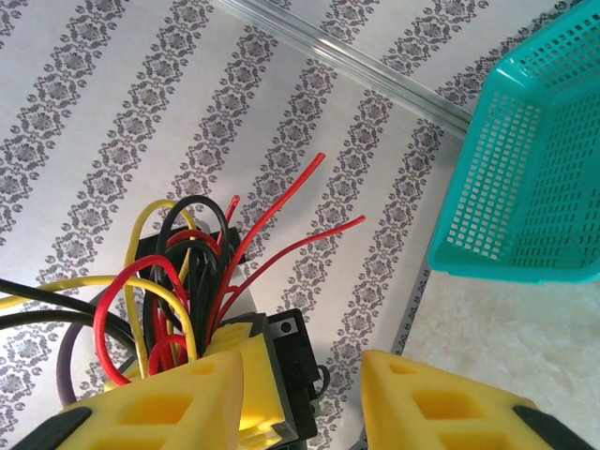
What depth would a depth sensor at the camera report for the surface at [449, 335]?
585 mm

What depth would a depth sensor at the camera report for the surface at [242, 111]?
708 mm

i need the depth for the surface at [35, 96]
621 mm

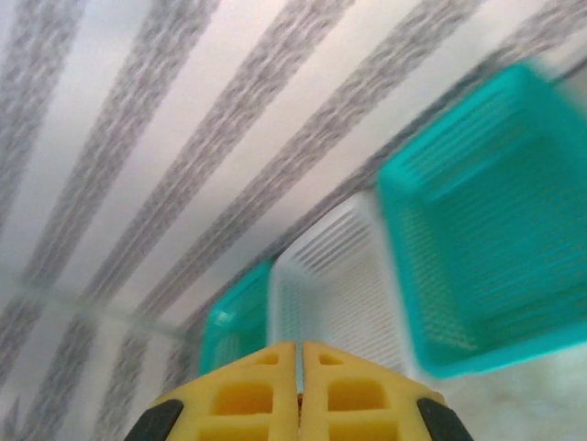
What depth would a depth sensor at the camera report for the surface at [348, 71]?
534 mm

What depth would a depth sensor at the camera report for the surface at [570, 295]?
393 mm

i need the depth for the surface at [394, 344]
543 mm

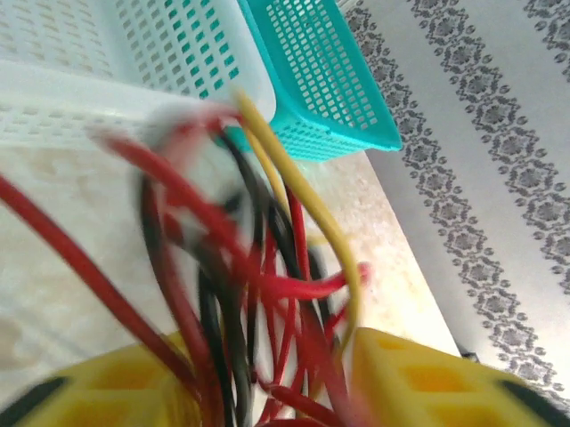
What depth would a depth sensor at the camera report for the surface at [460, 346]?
644 mm

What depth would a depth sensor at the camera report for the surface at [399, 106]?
669 mm

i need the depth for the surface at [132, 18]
279 mm

